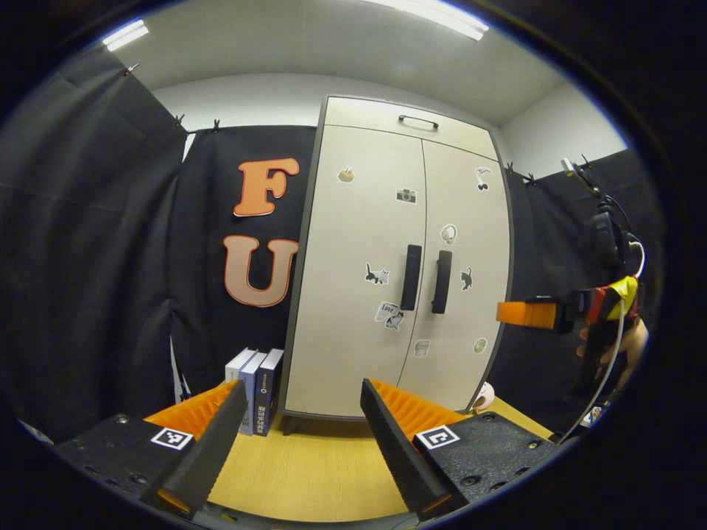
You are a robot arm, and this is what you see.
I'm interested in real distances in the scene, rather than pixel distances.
1. how far between the spot at (484, 144) and the spot at (221, 132)
~119.2 centimetres
2. Range to the spot at (425, 235)?
~52.9 centimetres
3. So is the spot at (345, 414) further from the camera than 110 centimetres, would you say?
nope
4. Please compute the straight-line distance between the spot at (328, 277) and the spot at (496, 343).
~51.0 centimetres
5. Any idea how far the spot at (156, 213) is from the spot at (425, 235)?
~100.3 centimetres
6. Check: the spot at (156, 213) nearer than 40 centimetres to camera?
nope
